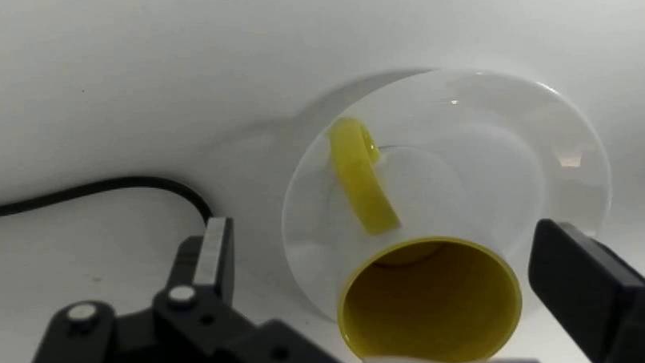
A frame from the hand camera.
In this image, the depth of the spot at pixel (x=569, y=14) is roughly 30 centimetres.
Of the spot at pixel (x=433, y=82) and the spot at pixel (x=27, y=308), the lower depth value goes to the spot at pixel (x=433, y=82).
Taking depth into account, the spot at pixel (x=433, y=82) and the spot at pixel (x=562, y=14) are 7 centimetres apart.
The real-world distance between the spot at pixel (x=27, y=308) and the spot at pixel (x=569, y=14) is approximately 37 centimetres.
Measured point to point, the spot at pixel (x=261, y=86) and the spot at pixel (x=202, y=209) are 8 centimetres apart.
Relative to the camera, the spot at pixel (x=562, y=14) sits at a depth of 30 centimetres.
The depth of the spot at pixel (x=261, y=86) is 31 centimetres.
